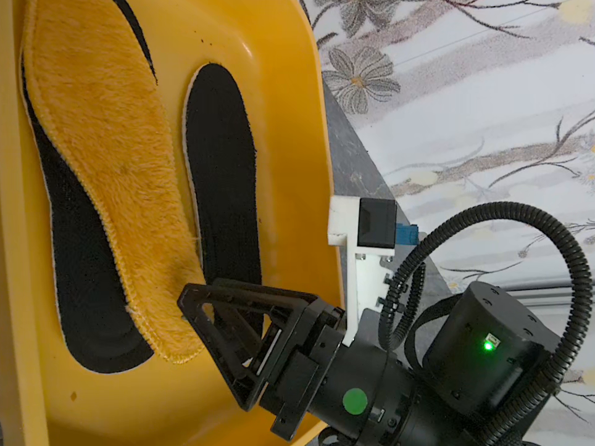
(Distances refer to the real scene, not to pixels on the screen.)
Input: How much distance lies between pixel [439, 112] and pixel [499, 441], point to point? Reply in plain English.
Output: 18.4 inches
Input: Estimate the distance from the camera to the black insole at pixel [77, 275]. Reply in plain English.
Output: About 10.4 inches from the camera.
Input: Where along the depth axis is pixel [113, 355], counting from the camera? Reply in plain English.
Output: Roughly 10.6 inches from the viewpoint.
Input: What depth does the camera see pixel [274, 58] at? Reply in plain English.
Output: 15.6 inches or so.
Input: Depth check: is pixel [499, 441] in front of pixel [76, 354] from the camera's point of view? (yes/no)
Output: yes
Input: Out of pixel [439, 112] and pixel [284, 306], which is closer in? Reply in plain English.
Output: Pixel [284, 306] is closer to the camera.
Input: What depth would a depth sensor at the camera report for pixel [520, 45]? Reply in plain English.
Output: Its depth is about 19.0 inches.
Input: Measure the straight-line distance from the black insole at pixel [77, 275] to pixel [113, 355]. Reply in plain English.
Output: Looks like 2.0 inches.
